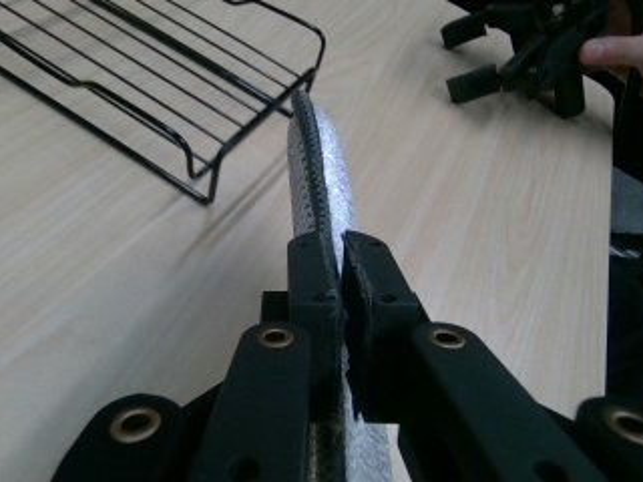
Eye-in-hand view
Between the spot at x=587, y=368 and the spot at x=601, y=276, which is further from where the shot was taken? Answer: the spot at x=601, y=276
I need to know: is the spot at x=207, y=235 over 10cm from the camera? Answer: yes
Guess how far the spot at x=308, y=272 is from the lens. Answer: approx. 8.9cm
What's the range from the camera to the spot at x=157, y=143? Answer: approx. 25.9cm
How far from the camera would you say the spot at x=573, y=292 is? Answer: approx. 30.3cm
